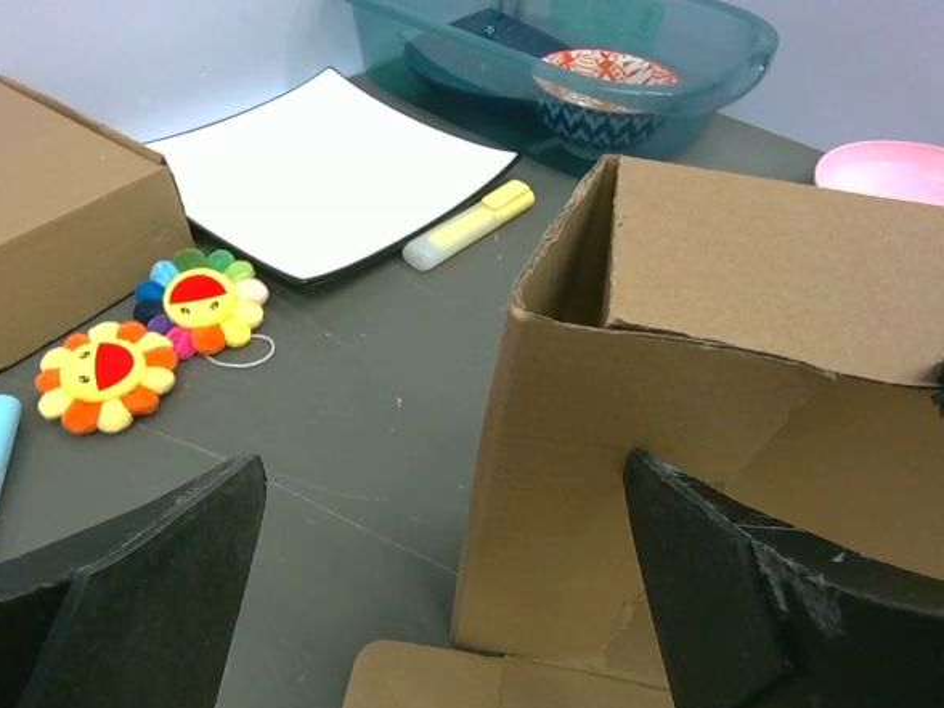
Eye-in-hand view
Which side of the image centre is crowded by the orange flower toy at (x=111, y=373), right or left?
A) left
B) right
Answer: A
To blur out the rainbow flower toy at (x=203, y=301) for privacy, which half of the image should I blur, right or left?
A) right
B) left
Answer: B
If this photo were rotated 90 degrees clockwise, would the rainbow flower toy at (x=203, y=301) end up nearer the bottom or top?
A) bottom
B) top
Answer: B
